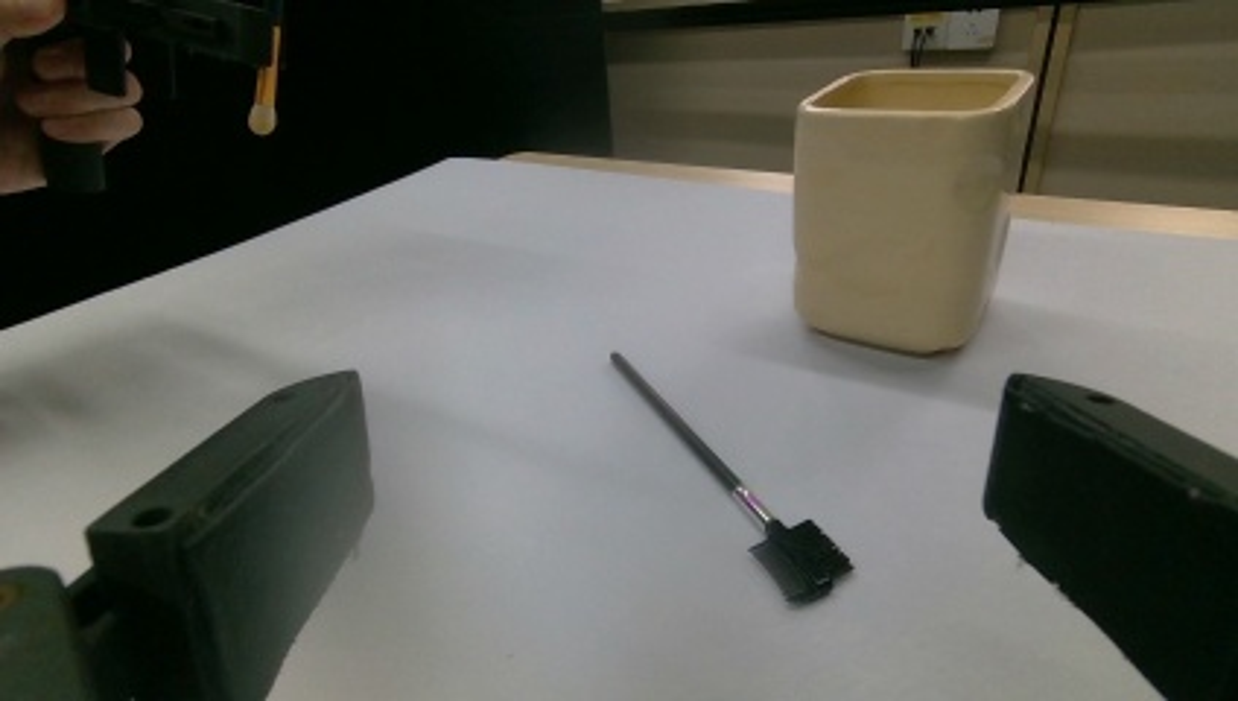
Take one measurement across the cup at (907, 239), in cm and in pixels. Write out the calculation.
Actual size ≈ 13.4 cm
Edges: (901, 350), (917, 70)
Apparent size = √((917 − 901)² + (350 − 70)²) = 280 px
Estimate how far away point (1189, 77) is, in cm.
110.2
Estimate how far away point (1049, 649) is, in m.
0.172
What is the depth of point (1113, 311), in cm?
30.0
